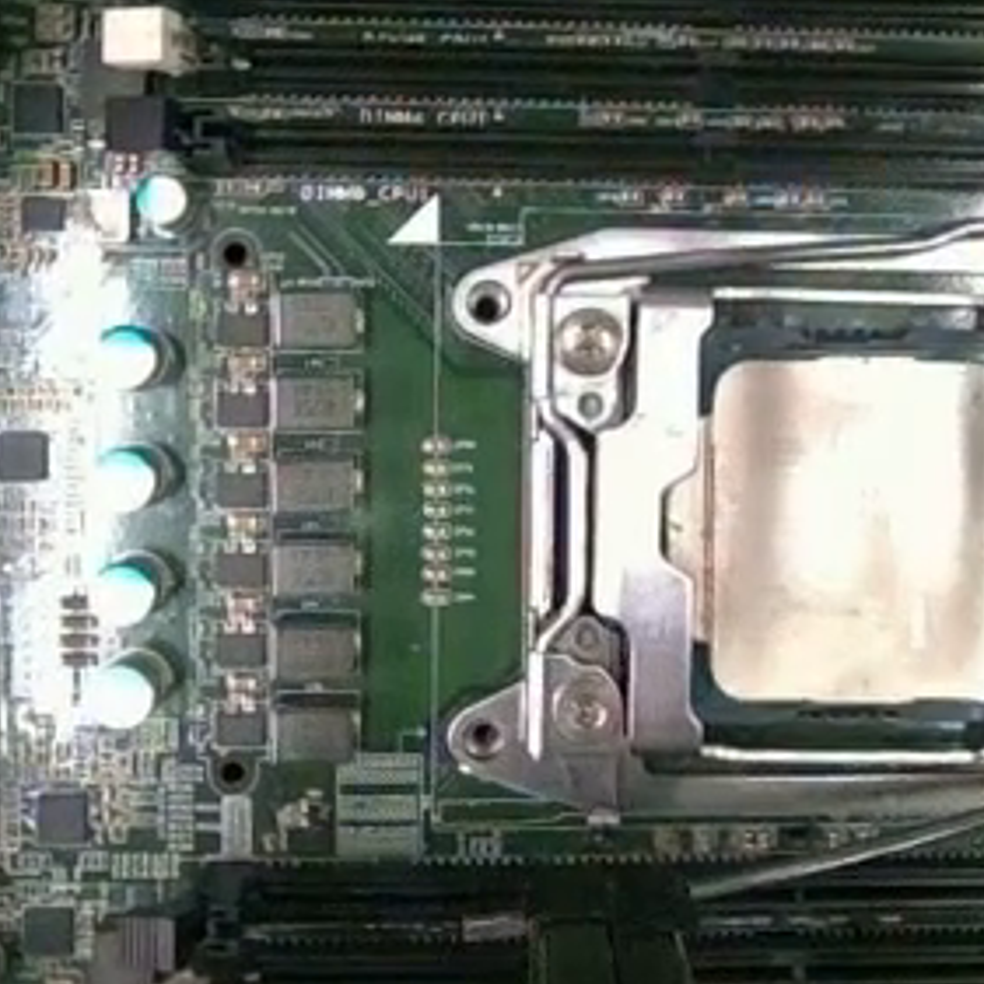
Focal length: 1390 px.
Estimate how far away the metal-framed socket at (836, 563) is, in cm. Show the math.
Physical span ≈ 7.5 cm
Edges: (836, 236), (836, 807)
Apparent span = 807 - 236 = 571 px
Depth = focal length · physical span / apparent span = 1390 · 7.5 / 571 = 18.3 cm
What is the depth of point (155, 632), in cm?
17.9
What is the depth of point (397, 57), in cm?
17.7
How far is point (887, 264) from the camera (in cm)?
18.1
